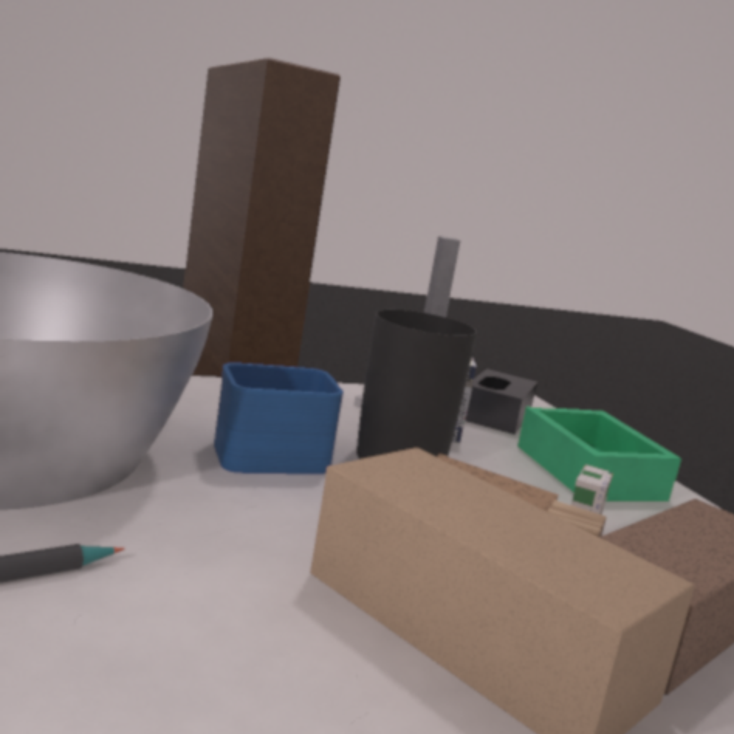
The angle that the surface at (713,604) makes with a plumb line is 1°.
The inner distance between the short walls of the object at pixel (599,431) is 10.1 cm.
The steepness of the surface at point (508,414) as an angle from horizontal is 89°.
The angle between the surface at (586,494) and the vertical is 0°.
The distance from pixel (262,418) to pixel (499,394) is 28.5 cm.
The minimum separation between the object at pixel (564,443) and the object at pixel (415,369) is 9.2 cm.
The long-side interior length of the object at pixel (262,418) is 7.7 cm.
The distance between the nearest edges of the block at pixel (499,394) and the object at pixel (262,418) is 19.1 cm.
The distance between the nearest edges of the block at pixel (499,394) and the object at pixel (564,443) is 3.1 cm.
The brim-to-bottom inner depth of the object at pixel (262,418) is 6.1 cm.
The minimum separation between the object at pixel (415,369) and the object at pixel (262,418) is 2.7 cm.
